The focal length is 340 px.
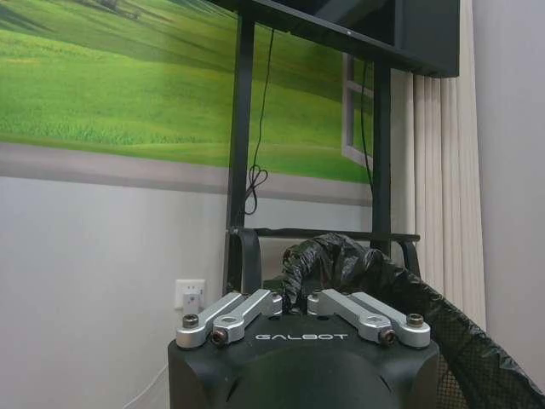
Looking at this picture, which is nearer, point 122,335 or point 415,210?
point 122,335

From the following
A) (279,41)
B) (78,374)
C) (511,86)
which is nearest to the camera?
(78,374)

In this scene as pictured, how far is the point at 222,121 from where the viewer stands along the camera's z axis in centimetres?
104.2

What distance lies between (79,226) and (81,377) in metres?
0.385

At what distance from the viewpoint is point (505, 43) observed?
1.253 meters

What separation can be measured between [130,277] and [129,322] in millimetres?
121

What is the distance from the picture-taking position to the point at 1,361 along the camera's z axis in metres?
0.786

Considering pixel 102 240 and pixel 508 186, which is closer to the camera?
pixel 102 240

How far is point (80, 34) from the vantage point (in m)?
0.896

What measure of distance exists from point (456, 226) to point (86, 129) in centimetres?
124.6

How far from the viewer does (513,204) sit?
120.7cm

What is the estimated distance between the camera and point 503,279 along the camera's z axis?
1.220 m

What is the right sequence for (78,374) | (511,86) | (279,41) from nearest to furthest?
(78,374), (279,41), (511,86)

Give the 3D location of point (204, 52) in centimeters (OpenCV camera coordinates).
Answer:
(-21.5, -48.7, 103.3)

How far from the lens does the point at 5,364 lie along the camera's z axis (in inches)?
31.04

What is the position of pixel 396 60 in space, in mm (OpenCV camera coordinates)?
(393, -479, 1071)

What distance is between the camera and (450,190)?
122.2 centimetres

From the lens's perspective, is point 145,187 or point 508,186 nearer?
point 145,187

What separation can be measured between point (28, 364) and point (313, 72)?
119.7cm

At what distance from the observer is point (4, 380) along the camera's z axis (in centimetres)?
78.7

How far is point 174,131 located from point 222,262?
41.4 cm

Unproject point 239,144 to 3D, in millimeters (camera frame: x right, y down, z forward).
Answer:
(-94, -177, 914)

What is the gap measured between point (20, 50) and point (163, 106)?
1.191 ft
